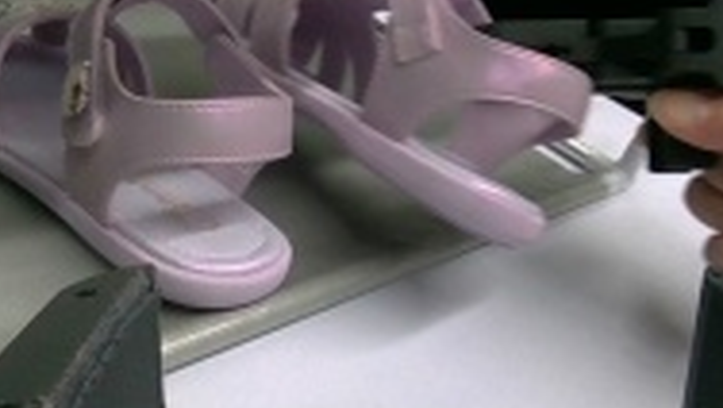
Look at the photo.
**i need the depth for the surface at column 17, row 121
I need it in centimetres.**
29.1 cm

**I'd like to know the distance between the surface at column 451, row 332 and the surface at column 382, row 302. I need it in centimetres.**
2.6 cm

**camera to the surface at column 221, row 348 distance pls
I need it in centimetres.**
24.4 cm

